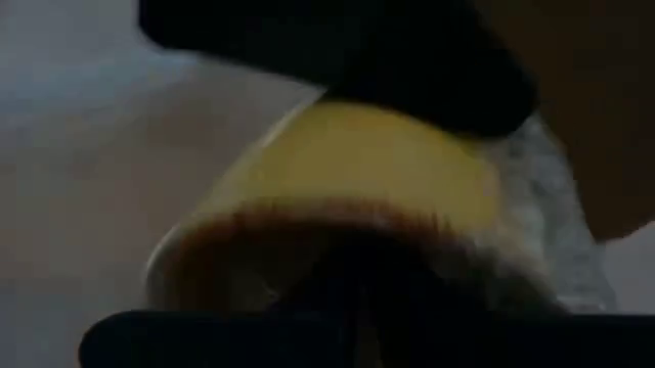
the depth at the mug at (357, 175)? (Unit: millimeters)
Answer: 64 mm
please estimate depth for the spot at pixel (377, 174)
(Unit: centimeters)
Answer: 6.5 cm
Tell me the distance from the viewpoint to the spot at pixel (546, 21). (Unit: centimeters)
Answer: 14.0 cm
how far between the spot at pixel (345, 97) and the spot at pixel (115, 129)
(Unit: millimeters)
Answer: 168 mm
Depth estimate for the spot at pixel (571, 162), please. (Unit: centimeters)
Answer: 15.7 cm
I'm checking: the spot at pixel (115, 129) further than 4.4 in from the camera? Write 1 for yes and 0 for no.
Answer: 1
